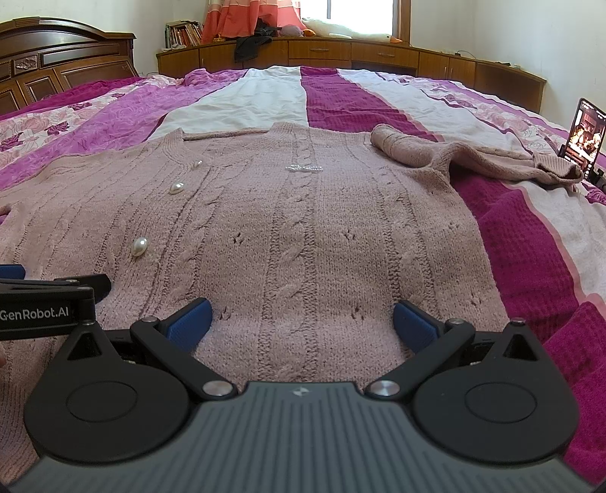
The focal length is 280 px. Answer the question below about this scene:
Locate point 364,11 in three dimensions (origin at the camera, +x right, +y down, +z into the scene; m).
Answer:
(0.635, -2.297, 2.153)

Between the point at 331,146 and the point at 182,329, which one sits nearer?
the point at 182,329

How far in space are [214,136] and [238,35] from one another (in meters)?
2.277

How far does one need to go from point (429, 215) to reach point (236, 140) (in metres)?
0.269

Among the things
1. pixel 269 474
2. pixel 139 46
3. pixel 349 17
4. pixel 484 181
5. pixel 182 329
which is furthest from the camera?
pixel 349 17

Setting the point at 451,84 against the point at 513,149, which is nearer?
the point at 513,149

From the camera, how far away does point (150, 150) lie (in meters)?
0.345

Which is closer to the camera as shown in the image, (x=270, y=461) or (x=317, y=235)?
(x=270, y=461)

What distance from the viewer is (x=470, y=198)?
191 millimetres

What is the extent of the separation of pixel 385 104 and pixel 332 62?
1.937 meters

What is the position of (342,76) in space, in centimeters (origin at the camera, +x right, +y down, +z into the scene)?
(17.0, -68.7, 106.9)

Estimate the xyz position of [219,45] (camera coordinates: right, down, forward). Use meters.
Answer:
(-0.718, -1.650, 1.959)

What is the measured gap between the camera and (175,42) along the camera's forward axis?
203.2cm

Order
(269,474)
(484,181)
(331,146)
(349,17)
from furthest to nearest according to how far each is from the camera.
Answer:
(349,17) → (331,146) → (484,181) → (269,474)

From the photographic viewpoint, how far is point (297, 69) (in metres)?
1.259

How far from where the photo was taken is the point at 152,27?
5.671ft

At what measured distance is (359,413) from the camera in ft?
0.158

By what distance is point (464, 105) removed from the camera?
24.83 inches

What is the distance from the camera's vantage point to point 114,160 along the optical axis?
324 mm

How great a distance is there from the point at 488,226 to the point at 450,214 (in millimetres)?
29

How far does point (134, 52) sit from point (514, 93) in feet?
10.183

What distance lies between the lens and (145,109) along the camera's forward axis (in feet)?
2.138

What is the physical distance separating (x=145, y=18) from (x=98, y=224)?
2598 millimetres
